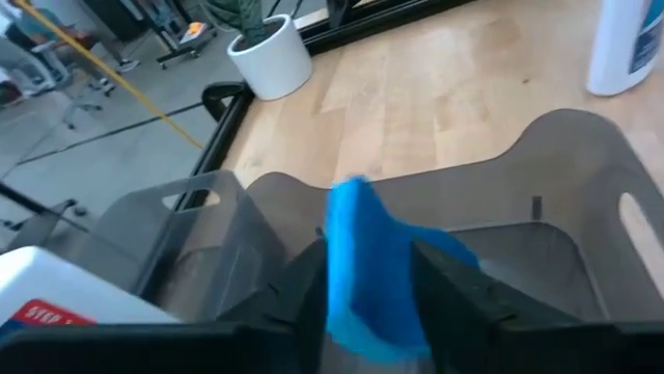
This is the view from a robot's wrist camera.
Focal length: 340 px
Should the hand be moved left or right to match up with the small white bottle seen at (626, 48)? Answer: Pretty sure it's right.
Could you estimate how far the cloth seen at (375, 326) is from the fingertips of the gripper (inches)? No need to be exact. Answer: Around 1 in, I'd say.
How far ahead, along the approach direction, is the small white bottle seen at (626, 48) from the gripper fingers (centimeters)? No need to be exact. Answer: Something like 14 cm.
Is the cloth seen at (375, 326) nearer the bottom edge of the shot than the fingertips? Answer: Yes.
